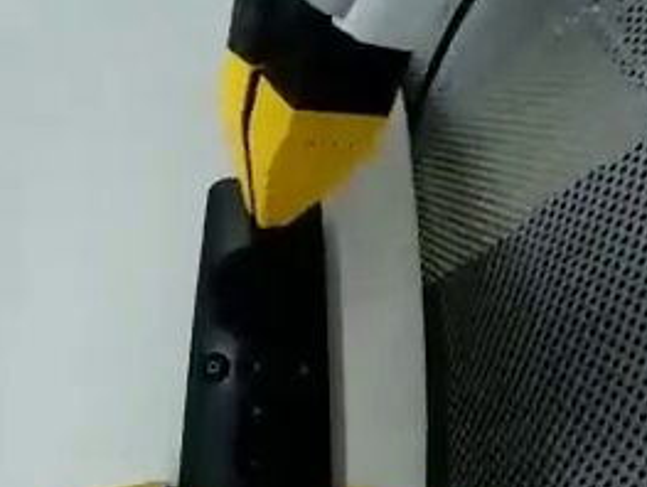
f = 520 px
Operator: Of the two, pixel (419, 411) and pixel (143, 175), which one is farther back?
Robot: Pixel (143, 175)
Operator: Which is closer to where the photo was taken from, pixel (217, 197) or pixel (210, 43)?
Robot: Pixel (217, 197)
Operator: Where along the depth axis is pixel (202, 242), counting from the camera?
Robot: About 17 centimeters
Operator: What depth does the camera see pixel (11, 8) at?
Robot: About 26 centimeters
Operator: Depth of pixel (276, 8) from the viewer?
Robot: About 12 centimeters
